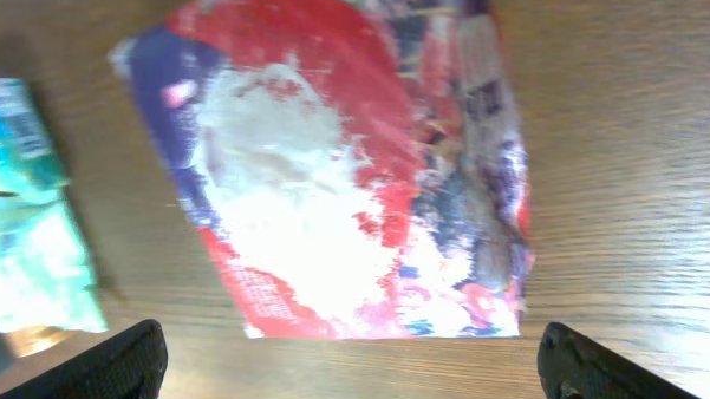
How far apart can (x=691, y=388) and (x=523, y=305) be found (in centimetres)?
7.0

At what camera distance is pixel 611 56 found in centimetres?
12.1

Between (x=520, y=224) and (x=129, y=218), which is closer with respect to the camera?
(x=520, y=224)

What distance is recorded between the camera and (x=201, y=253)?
0.257m

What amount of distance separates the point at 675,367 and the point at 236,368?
27.7cm

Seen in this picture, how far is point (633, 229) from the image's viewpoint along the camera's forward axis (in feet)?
0.459

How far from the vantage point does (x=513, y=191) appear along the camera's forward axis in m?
0.152

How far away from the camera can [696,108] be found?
118mm

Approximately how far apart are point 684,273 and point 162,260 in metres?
0.300

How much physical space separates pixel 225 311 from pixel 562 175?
235mm

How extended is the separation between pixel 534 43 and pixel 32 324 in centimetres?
43.4

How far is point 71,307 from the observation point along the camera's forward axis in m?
0.308

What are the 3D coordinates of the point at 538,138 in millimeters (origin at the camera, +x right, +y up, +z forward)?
(67, 22, 141)

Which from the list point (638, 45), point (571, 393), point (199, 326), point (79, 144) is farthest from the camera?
point (199, 326)

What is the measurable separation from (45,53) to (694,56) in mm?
324

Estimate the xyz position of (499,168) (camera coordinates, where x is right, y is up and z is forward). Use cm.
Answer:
(5.6, 1.2, 15.0)

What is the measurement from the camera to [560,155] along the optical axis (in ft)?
0.458

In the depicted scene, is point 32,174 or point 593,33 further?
point 32,174

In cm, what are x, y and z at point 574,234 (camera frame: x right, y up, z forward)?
(8.6, -1.4, 15.0)

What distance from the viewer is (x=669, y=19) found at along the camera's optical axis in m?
0.112

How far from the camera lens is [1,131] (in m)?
0.239

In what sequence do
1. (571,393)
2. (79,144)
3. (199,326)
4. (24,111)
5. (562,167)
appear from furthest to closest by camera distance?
1. (199,326)
2. (79,144)
3. (24,111)
4. (562,167)
5. (571,393)

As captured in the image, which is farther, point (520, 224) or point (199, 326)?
point (199, 326)
